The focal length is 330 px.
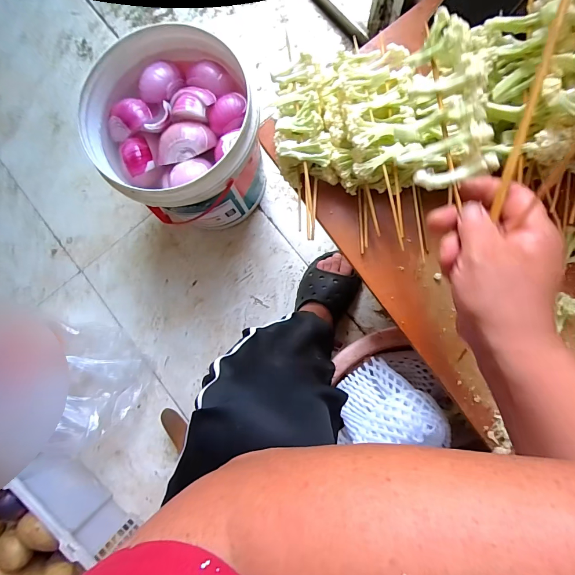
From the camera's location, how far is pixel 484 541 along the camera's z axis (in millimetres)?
126

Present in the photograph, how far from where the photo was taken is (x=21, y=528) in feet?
1.790

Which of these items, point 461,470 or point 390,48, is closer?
point 461,470

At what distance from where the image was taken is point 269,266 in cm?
71.0

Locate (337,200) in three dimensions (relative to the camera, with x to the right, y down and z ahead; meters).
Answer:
(0.064, -0.111, 0.422)

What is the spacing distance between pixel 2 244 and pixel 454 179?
946 millimetres

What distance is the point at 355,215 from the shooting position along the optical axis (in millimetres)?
422

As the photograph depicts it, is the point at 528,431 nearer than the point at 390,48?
Yes

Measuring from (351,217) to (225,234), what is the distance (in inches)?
14.50

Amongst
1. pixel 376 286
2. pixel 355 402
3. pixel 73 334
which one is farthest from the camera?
pixel 73 334

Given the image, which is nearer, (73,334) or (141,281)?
(73,334)

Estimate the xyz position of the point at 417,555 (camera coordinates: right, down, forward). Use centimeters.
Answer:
(5.0, 10.4, 12.8)

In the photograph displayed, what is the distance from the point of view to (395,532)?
0.133 meters

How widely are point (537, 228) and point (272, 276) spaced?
0.528 m

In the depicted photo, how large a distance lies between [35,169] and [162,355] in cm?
54.1

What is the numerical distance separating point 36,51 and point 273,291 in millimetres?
829

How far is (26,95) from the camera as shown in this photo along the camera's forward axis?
0.788m

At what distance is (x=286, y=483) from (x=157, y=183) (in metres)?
0.515

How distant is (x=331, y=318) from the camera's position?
0.612 meters

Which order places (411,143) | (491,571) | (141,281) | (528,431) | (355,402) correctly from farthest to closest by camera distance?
(141,281)
(355,402)
(411,143)
(528,431)
(491,571)

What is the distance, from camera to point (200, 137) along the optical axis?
51.0 centimetres

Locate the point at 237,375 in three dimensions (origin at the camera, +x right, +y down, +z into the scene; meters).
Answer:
(-0.039, 0.069, 0.256)

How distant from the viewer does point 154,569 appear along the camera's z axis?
0.434 ft
